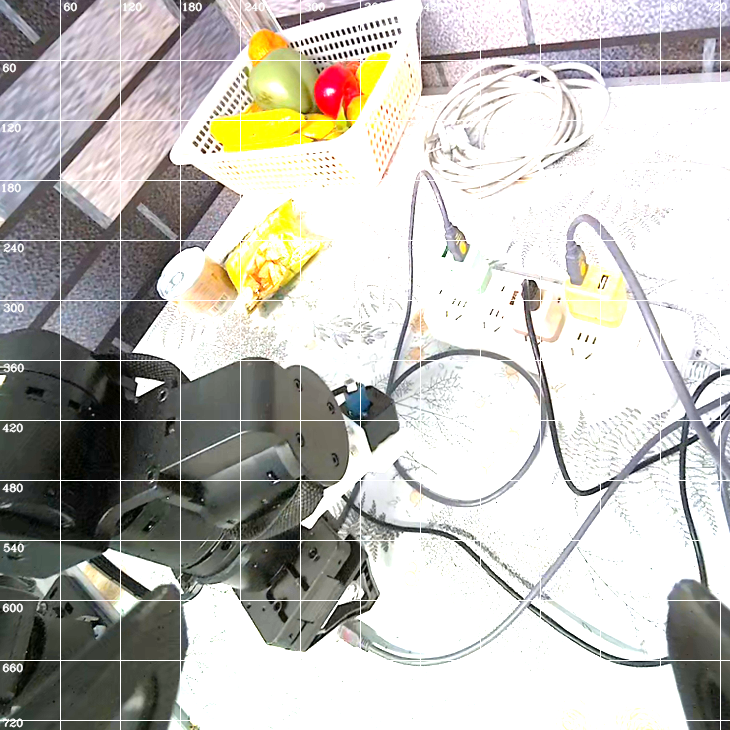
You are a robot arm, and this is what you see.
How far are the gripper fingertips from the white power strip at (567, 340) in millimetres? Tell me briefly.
roughly 337 mm

